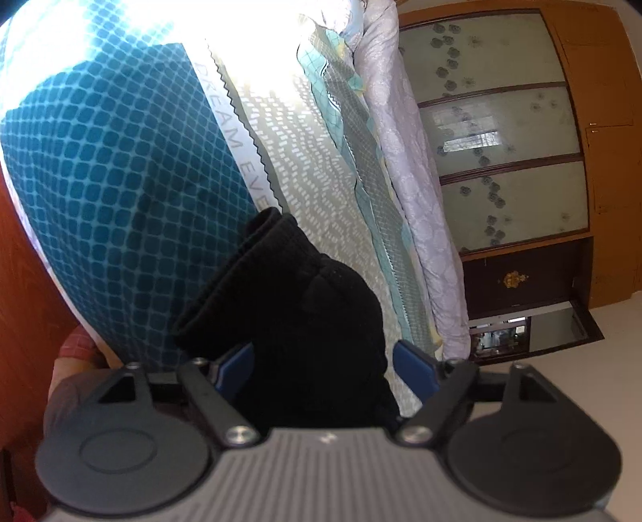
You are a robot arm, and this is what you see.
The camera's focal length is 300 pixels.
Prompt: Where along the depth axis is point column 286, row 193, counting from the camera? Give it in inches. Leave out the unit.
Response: 12.4

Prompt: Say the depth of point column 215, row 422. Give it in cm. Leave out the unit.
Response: 6.4

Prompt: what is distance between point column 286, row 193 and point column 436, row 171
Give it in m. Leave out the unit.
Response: 1.379

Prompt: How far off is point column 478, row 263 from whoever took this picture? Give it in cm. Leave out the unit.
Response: 252.9

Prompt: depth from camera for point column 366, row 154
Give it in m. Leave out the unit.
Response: 0.678

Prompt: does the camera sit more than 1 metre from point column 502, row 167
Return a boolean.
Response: True

